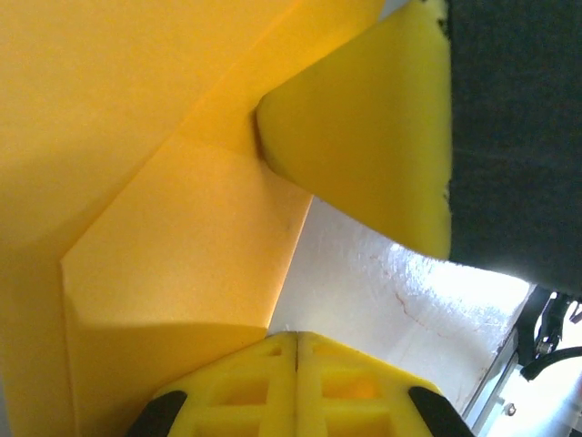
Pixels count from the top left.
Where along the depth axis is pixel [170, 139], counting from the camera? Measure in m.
0.060m.
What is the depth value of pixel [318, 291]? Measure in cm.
9.6cm.
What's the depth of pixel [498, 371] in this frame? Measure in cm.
23.3cm.
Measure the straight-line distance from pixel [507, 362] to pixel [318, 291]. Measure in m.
0.219m.
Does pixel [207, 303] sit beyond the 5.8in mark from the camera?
No.
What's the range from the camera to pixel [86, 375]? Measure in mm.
59mm.
